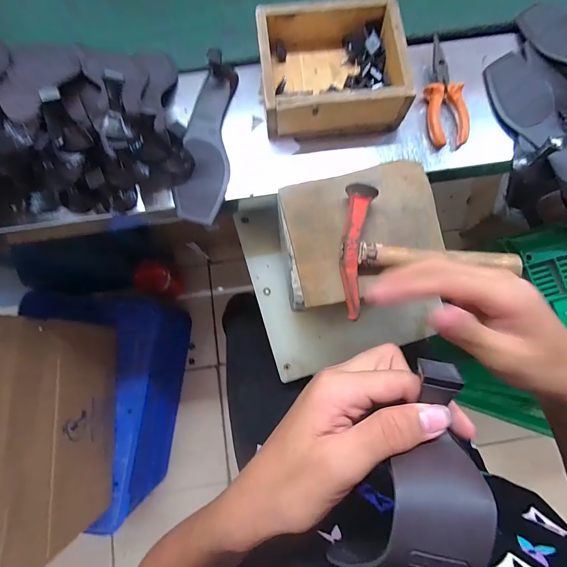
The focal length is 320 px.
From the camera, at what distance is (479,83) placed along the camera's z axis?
450 millimetres

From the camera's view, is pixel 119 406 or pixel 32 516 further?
pixel 119 406

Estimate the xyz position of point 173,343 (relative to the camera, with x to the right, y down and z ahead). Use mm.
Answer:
(-356, 195, 1031)

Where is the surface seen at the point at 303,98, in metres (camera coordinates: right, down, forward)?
(0.023, -0.217, 0.375)

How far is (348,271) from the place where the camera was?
343mm

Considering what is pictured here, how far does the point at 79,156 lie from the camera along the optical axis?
14.22 inches

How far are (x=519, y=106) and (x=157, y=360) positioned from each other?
94.9cm

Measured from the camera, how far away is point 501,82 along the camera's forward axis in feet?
1.464

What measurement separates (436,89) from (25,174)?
52.6cm

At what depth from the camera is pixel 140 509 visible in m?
1.068

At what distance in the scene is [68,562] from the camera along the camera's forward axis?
117.3 centimetres

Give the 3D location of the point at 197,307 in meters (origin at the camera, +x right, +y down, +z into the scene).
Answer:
(-0.319, 0.088, 1.178)

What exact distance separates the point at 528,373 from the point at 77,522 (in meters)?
0.867

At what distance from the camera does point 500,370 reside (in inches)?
7.84

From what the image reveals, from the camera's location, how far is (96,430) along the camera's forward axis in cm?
73.4

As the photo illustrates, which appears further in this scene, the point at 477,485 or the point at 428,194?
the point at 428,194

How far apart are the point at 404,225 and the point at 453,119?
0.619 feet

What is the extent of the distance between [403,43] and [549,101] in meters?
0.223

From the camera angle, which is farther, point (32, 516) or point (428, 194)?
point (32, 516)

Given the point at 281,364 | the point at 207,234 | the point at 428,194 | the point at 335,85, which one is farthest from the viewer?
the point at 207,234

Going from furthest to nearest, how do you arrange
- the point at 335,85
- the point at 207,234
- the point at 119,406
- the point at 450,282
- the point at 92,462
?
the point at 207,234
the point at 119,406
the point at 92,462
the point at 335,85
the point at 450,282

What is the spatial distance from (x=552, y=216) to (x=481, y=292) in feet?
3.061

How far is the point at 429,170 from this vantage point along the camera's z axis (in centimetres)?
43.7
